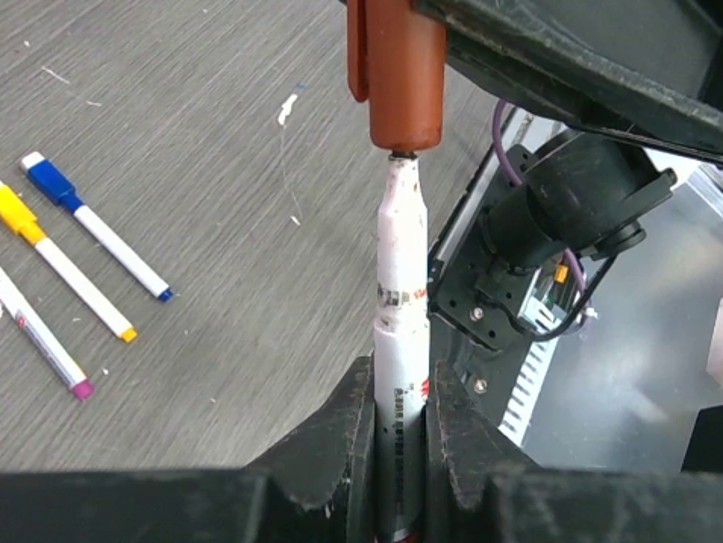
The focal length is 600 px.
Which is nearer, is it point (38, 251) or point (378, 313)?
point (378, 313)

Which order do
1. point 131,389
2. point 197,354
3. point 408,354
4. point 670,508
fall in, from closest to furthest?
point 670,508 → point 408,354 → point 131,389 → point 197,354

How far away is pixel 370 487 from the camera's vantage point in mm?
111

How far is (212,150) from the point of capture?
416 mm

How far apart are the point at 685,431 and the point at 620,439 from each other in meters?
0.09

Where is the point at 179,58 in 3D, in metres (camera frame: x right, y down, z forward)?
(-0.126, -0.148, 0.431)

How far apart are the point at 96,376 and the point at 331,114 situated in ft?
0.85

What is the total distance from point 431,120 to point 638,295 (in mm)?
541

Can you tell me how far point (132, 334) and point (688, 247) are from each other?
1.861 ft

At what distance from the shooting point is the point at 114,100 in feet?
1.31

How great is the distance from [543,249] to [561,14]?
379 mm

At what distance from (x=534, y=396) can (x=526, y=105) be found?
36.5cm

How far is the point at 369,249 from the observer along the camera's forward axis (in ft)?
1.46

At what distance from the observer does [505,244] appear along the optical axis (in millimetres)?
465

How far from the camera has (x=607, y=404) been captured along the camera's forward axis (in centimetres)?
49.1

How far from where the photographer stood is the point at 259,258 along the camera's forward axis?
15.86 inches

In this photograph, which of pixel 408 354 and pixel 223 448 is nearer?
pixel 408 354

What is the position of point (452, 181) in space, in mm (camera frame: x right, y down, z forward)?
(78, -76, 506)

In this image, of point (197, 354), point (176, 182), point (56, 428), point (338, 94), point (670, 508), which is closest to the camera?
point (670, 508)

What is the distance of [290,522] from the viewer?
0.04 meters

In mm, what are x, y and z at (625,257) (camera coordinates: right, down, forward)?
(261, -15, 571)

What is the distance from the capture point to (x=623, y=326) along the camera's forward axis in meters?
0.53

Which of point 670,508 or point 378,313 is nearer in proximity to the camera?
point 670,508
